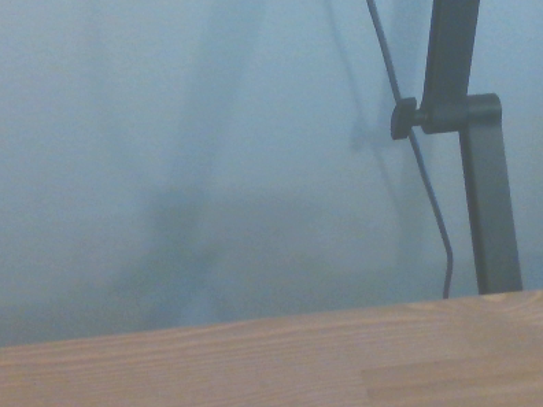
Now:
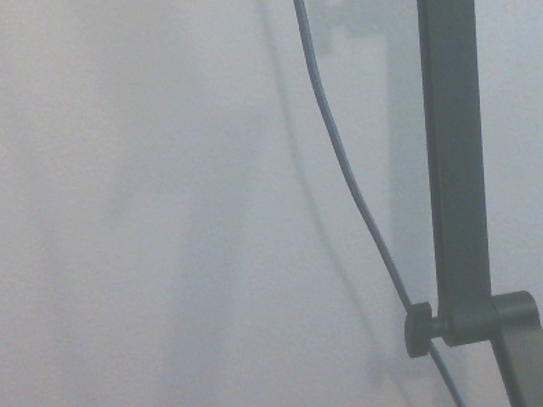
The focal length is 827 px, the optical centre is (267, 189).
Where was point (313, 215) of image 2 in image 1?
[325, 2]
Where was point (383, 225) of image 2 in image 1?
[385, 16]
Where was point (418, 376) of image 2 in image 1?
[394, 147]
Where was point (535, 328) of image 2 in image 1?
[496, 125]
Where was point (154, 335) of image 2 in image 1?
[175, 90]
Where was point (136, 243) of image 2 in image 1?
[167, 10]
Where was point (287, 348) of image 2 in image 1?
[287, 112]
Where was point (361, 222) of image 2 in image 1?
[366, 12]
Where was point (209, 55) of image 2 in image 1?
out of view
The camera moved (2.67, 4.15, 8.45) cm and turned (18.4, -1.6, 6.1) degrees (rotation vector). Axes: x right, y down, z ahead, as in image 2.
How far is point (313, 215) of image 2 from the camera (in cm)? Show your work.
Same point in image 1: (325, 2)
Lens distortion: small
Corrected for the turn = (325, 2) rotated by (-18.4, 1.6, -6.1) degrees = (341, 264)
Parallax in y = 264 − 215 = 49 px
Pixels from centre = 264 − 189 = 75 px
Depth = (focal length × move down − pixels from centre × move ahead) / parallax = (827 × 4.15 − 75 × 8.45) / 49 = (3432.05 − 633.75) / 49 = 2798.3 / 49 = 57.1 cm
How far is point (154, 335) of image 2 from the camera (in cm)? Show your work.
Same point in image 1: (175, 90)
Lens distortion: small
Corrected for the turn = (175, 90) rotated by (-18.4, 1.6, -6.1) degrees = (201, 367)
Parallax in x = 201 − 154 = 47 px
Pixels from centre = 201 − 267 = -66 px
Depth = (focal length × move right − pixels from centre × move ahead) / parallax = (827 × 2.67 − (-66) × 8.45) / 47 = (2208.09 − (-557.7)) / 47 = 2765.79 / 47 = 58.8 cm
